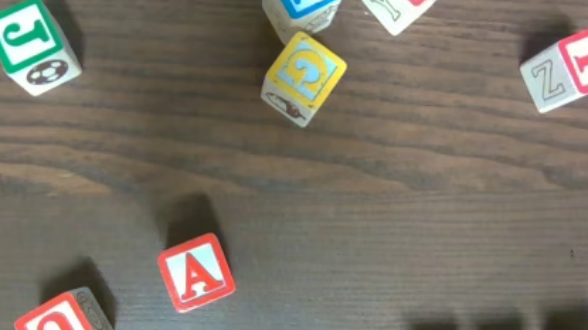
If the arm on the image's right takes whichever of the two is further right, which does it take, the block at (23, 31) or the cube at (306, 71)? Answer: the cube
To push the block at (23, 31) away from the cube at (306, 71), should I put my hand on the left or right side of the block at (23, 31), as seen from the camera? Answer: right
